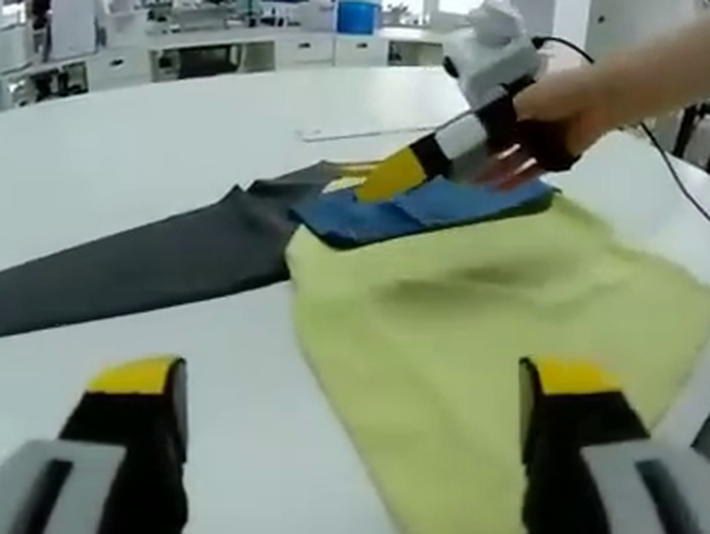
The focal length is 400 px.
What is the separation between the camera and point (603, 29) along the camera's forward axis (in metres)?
3.776

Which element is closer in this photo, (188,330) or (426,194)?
(188,330)

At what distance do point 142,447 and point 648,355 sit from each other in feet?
1.048

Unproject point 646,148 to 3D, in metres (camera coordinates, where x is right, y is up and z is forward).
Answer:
(0.645, 0.225, 0.677)

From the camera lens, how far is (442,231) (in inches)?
14.52

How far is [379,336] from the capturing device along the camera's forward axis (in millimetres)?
264

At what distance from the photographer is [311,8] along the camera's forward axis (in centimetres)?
267.1

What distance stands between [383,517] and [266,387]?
103 mm

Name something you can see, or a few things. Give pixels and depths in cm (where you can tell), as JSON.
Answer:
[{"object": "white table", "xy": [10, 188], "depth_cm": 39.2}, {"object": "blue panel", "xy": [419, 209], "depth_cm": 39.7}, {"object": "yellow-green shirt", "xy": [483, 319], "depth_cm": 28.0}, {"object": "dark grey cloth", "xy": [124, 271], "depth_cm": 29.5}, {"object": "black cable", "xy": [690, 197]}]

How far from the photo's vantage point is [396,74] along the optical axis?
3.529ft

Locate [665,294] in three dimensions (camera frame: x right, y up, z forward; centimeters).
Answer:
(29.3, -4.2, 29.5)

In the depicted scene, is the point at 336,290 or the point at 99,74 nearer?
the point at 336,290

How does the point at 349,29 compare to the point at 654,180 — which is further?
the point at 349,29

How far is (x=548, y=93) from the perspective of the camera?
26.0 centimetres

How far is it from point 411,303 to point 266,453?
150 mm

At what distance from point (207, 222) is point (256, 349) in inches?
6.60

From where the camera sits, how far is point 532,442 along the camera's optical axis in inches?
3.47

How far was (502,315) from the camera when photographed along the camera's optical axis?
0.283 meters
